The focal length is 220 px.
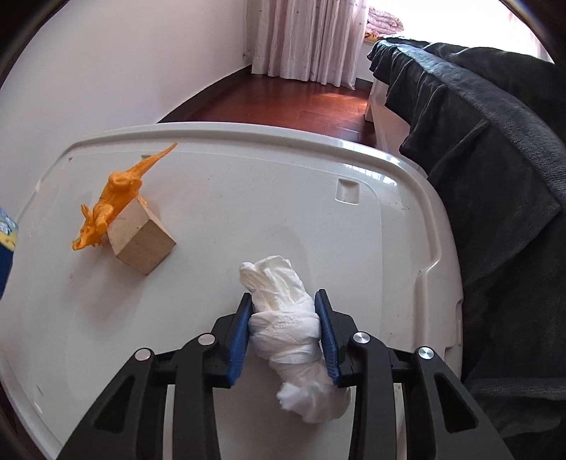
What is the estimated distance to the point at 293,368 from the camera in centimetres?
8.4

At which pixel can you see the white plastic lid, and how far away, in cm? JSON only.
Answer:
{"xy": [247, 197], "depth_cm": 17.0}

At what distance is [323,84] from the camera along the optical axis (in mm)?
1290

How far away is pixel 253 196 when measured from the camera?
0.561ft

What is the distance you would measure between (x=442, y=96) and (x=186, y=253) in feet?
1.134

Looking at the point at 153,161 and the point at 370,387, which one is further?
the point at 153,161

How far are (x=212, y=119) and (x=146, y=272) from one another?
3.571 feet

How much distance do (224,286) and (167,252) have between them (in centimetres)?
5.1

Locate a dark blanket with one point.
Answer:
(495, 177)

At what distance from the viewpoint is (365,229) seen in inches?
6.22

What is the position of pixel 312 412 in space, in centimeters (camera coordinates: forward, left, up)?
(7.1, -1.1, -7.0)

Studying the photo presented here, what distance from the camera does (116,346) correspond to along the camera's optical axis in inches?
4.06

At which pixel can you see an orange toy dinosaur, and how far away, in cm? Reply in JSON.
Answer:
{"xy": [113, 197], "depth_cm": 13.0}

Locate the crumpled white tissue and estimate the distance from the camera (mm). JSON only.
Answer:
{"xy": [283, 318], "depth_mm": 93}

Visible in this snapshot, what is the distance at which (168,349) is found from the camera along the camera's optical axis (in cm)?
10.9

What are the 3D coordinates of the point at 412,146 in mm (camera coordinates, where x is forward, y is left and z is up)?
(264, -192, 150)

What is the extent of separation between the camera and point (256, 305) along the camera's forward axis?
0.105 meters

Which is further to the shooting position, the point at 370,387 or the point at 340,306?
the point at 340,306

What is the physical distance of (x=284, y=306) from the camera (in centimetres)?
10.0

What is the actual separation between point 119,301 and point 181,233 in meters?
0.072

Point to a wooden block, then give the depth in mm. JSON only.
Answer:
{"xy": [142, 245], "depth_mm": 119}
